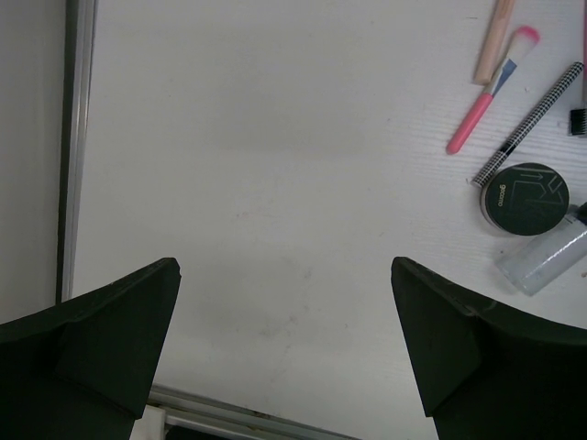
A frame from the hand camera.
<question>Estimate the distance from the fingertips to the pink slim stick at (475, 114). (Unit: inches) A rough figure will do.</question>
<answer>11 inches</answer>
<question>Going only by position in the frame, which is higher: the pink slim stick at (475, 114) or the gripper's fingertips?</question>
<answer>the pink slim stick at (475, 114)</answer>
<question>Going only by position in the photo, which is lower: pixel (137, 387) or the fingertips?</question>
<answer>pixel (137, 387)</answer>
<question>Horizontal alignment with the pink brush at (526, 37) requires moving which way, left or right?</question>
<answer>right</answer>
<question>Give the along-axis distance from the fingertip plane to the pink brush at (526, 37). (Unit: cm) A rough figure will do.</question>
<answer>24 centimetres</answer>
